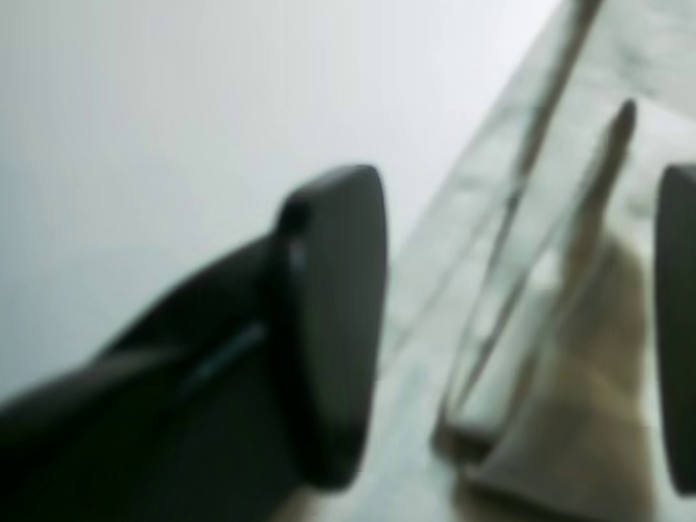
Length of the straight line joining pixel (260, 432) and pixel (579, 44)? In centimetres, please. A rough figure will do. 10 centimetres
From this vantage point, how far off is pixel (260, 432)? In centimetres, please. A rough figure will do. 9 centimetres
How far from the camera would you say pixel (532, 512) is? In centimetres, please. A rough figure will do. 14 centimetres
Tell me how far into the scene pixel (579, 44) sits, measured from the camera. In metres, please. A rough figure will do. 0.15 metres
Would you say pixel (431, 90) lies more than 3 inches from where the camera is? yes
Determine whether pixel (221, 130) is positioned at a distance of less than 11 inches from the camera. yes
